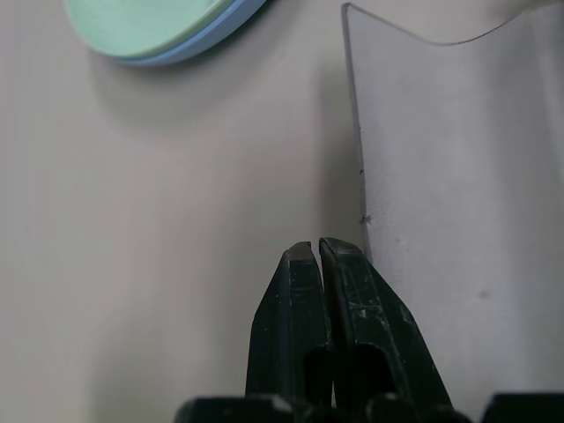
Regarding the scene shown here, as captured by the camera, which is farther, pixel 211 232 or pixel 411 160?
pixel 211 232

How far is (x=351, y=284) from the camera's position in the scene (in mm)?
72

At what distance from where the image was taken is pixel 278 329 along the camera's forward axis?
64 mm

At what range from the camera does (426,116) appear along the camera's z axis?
0.414ft

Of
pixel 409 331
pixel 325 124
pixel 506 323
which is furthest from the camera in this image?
pixel 325 124

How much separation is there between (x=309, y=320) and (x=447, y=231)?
0.245ft

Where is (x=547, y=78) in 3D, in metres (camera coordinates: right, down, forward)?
(0.086, -0.044, 0.111)

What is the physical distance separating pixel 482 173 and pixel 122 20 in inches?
8.69

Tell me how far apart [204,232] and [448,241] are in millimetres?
113

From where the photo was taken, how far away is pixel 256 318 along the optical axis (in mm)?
68

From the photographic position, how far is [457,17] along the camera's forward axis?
12.6cm

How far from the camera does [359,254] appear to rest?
0.080m

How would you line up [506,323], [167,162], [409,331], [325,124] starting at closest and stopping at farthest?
[409,331]
[506,323]
[325,124]
[167,162]

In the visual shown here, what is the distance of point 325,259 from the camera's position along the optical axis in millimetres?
85

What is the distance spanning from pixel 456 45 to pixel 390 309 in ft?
0.359

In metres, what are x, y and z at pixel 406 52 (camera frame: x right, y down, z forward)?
(0.047, -0.061, 0.131)

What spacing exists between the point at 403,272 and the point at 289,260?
0.050 meters

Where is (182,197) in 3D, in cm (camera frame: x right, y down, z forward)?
(-5.3, -0.8, 18.7)

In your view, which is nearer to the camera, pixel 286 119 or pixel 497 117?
pixel 497 117

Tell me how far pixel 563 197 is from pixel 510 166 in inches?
0.70

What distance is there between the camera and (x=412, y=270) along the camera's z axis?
0.366ft

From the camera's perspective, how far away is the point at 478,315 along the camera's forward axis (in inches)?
4.36

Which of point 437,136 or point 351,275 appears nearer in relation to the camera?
point 351,275
